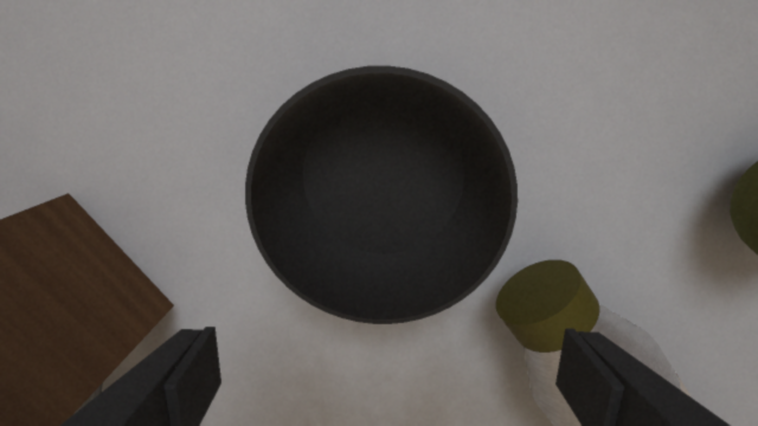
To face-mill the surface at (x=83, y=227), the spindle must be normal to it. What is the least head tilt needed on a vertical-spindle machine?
approx. 90°

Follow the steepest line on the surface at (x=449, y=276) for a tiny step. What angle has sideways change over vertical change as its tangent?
approx. 10°

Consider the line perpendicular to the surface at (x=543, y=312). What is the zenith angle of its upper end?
approx. 89°

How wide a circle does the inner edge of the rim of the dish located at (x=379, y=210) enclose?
approx. 7.5 cm

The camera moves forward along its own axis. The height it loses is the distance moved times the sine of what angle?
approx. 70°

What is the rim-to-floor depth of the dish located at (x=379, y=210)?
approx. 3.1 cm

